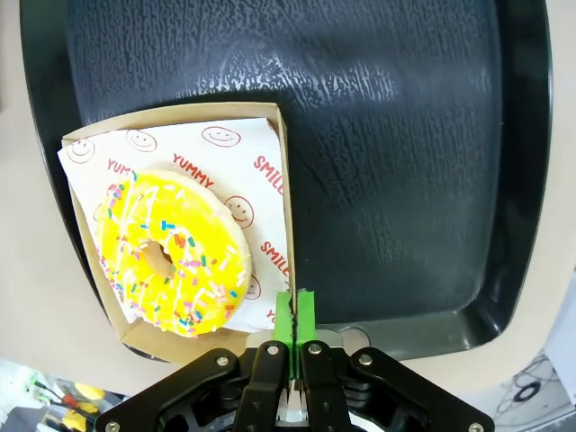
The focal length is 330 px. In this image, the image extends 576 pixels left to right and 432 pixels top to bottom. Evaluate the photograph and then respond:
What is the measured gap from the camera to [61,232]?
217 mm

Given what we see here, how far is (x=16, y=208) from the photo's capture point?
0.696ft

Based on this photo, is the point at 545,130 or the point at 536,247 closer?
the point at 545,130

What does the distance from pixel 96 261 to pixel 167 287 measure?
62 millimetres

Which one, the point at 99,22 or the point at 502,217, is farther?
the point at 502,217

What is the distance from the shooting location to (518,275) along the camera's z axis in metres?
0.17

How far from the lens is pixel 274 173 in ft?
0.46

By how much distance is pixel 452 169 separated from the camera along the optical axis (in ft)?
0.56

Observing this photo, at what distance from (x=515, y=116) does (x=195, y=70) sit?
0.18 metres

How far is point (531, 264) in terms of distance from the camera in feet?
0.65

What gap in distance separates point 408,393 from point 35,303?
0.35 m

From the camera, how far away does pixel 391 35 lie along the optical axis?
140 mm

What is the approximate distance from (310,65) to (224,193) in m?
0.08

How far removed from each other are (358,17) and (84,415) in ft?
2.94

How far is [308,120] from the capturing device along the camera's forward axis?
0.16 metres

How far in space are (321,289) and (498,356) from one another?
192mm

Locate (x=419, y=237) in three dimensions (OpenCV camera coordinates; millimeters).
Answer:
(80, 8, 190)

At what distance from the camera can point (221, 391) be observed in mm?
92

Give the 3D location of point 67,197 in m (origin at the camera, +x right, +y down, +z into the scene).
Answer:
(-0.138, -0.017, 0.171)

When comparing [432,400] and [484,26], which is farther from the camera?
[484,26]

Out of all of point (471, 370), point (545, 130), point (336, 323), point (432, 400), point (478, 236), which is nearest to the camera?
point (432, 400)

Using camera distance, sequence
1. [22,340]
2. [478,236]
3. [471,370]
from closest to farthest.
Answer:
[478,236] → [471,370] → [22,340]

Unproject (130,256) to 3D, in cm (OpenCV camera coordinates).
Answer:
(-8.5, 1.7, 16.1)
